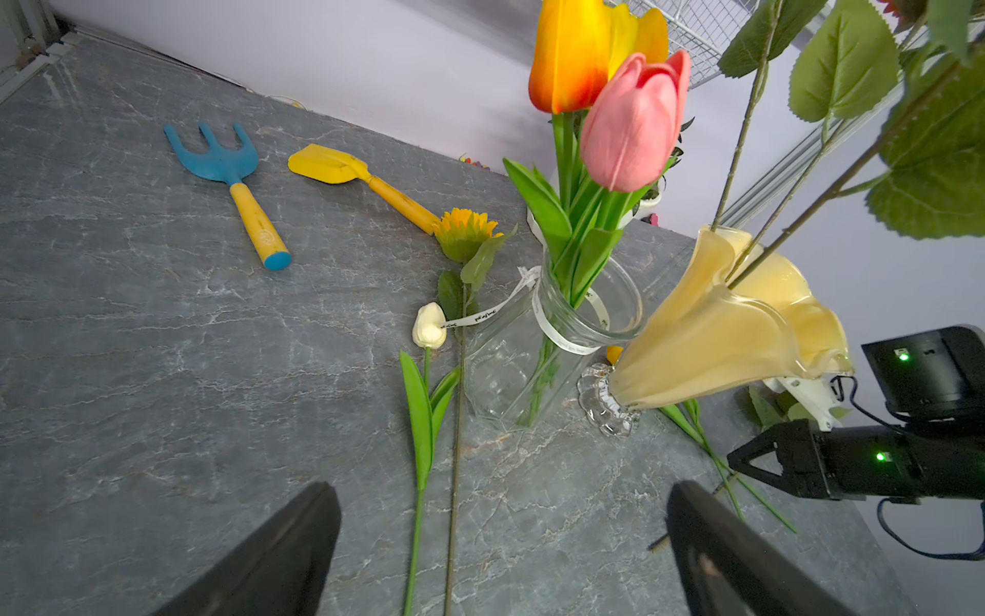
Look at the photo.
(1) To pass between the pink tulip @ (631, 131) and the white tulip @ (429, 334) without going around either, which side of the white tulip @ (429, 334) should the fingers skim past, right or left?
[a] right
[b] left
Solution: [a] right
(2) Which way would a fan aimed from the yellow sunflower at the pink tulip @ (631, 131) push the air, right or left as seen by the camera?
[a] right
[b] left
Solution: [a] right
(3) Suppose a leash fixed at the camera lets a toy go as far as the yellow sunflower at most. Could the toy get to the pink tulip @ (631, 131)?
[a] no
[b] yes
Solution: [b] yes
